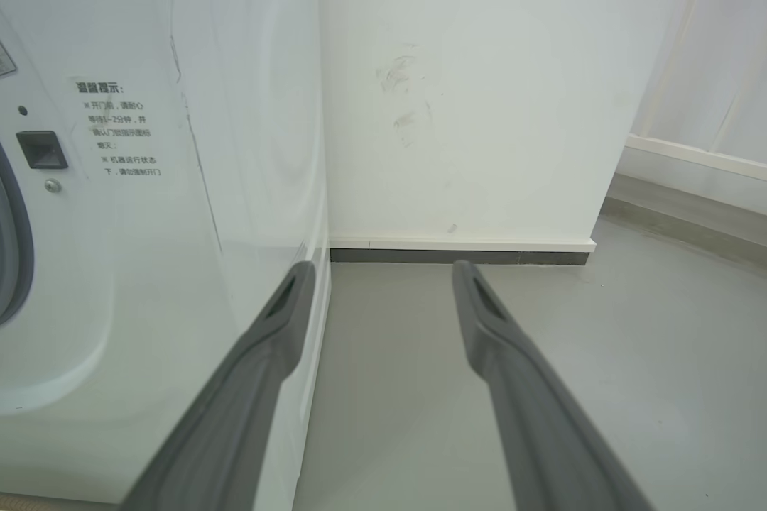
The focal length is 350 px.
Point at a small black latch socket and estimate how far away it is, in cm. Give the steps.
Position in the image: (40, 144)
Edges: (34, 131), (49, 168)
Span in pixels = √((49 − 34)² + (168 − 131)²) = 40 px
Actual span ≈ 2.1 cm
Depth = focal length × actual span / span in pixels = 350 × 2.1 / 40 = 18.4 cm
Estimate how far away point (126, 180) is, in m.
0.187
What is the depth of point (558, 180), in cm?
81.9
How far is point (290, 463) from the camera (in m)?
0.430
